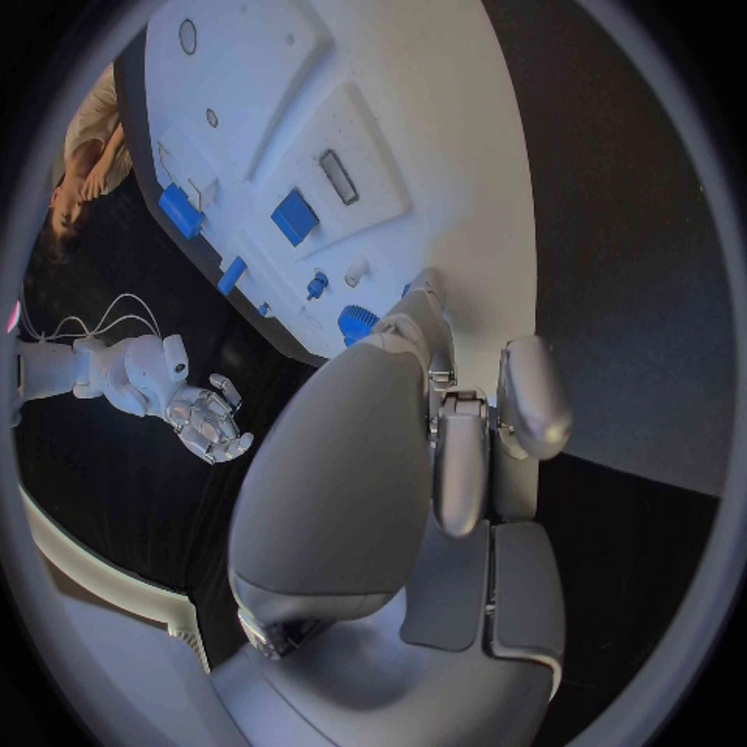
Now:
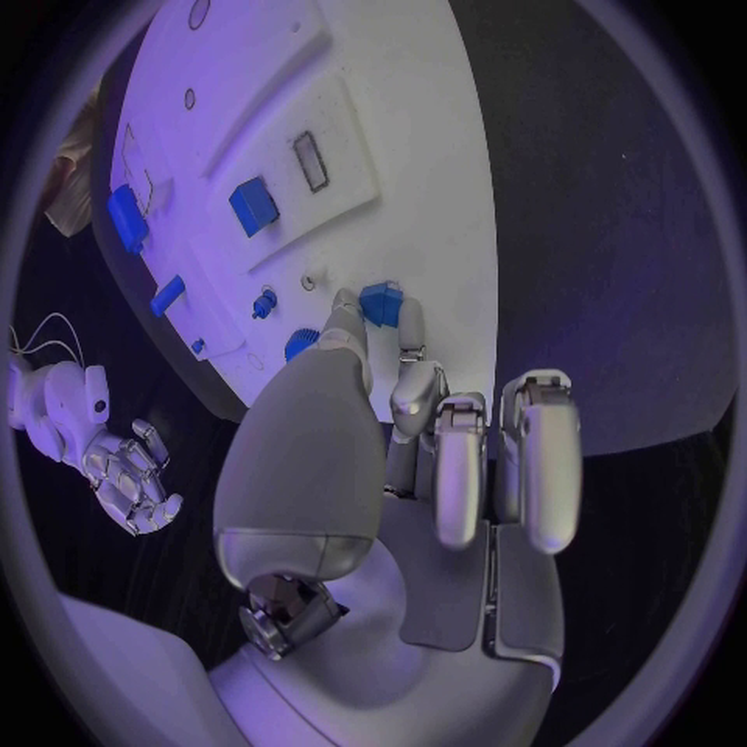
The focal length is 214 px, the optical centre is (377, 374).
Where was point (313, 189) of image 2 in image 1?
[345, 201]
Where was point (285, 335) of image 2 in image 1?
[338, 308]
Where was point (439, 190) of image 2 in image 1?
[472, 203]
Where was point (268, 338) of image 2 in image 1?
[323, 308]
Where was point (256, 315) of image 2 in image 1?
[310, 296]
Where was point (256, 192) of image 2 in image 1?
[294, 207]
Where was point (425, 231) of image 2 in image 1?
[459, 241]
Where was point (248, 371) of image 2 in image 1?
[309, 328]
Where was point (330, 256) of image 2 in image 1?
[371, 253]
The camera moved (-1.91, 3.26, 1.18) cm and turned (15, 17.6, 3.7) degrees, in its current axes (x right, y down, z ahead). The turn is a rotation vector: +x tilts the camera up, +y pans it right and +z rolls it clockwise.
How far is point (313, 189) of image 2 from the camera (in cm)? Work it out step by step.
Same point in image 1: (345, 201)
Lens distortion: too large to triangulate
Depth by eye ≈ 9.2 cm
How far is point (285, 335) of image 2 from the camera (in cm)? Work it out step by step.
Same point in image 1: (338, 308)
Lens distortion: too large to triangulate
Depth by eye ≈ 17.9 cm
